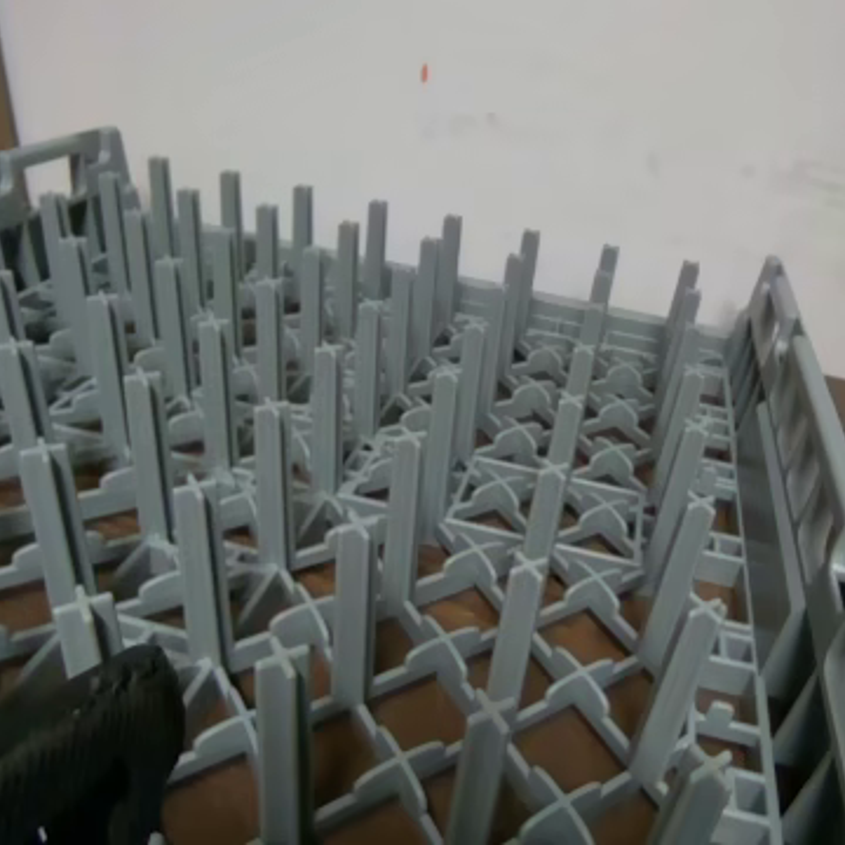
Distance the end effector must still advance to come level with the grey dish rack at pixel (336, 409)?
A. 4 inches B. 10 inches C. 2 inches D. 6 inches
B
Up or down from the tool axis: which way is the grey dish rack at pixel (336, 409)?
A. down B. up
A
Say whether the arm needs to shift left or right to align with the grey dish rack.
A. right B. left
B
